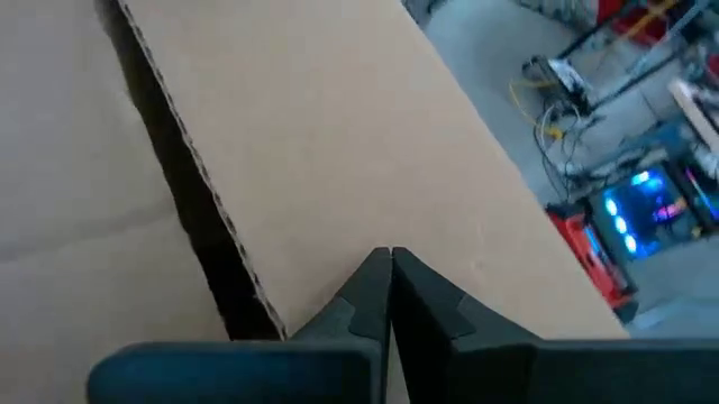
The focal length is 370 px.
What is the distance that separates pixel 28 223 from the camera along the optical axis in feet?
0.42

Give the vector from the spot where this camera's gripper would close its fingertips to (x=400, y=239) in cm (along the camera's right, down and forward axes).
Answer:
(0.4, -0.6, 2.3)

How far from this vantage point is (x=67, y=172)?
0.457 feet

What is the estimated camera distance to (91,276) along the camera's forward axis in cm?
13.0

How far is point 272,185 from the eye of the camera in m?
0.13

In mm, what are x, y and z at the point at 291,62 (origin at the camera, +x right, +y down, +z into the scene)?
(-30, -61, 157)

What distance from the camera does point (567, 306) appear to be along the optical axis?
0.14 metres

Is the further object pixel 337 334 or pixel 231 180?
pixel 231 180

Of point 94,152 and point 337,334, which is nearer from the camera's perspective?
point 337,334

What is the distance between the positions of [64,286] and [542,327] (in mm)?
168

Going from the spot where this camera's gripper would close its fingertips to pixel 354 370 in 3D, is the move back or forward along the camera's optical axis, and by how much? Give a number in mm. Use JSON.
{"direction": "back", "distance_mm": 75}

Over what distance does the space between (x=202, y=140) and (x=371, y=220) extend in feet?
0.23

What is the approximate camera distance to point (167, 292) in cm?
13.5

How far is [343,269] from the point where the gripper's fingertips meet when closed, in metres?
0.02

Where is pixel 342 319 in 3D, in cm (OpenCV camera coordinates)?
(-0.3, 2.0, 6.3)

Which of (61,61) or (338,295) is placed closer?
(338,295)

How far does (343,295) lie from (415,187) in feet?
0.26

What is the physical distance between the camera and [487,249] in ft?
0.46

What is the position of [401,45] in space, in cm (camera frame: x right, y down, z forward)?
(1.9, -7.5, 17.3)

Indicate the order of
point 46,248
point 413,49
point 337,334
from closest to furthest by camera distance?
point 337,334 → point 46,248 → point 413,49

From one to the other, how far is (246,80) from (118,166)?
0.06 m

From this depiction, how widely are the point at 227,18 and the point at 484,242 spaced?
144mm

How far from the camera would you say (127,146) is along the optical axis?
0.15 meters

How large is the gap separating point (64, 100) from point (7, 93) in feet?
0.06

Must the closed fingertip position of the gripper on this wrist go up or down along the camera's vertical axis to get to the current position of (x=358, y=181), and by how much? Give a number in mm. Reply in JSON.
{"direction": "up", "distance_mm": 27}

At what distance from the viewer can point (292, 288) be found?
0.386 ft

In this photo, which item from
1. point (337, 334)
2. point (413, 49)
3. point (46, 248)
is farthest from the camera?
point (413, 49)
